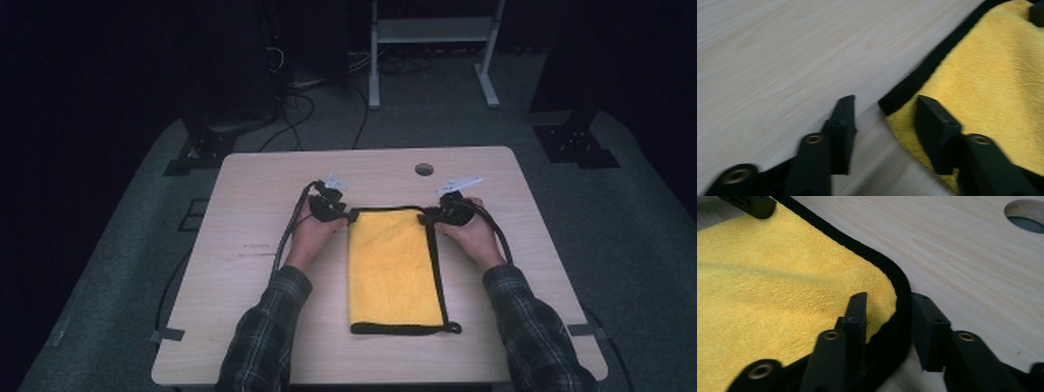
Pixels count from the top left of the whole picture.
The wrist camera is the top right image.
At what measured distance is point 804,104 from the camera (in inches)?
4.74

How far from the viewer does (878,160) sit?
0.105 metres

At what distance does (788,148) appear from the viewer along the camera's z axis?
0.107 metres

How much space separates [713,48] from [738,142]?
0.086 m

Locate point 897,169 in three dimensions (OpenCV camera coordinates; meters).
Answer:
(0.016, 0.042, 0.103)

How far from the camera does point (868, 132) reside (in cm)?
11.3

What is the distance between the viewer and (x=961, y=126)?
0.230 feet

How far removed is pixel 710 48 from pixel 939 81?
174 millimetres

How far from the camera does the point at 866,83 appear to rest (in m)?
0.129

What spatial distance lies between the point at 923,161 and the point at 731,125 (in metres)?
0.121

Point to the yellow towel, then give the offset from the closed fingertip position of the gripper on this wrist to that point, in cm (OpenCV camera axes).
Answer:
[991,82], offset (6.7, -1.8, -0.3)

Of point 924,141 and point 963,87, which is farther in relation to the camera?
point 963,87

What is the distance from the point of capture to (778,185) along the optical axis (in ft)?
0.200

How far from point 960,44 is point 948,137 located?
0.091 m

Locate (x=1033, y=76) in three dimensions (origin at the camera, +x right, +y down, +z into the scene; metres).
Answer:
(0.100, -0.013, 0.108)

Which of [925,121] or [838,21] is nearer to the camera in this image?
[925,121]

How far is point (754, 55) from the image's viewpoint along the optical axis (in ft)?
0.452

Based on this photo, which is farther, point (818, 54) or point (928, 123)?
point (818, 54)
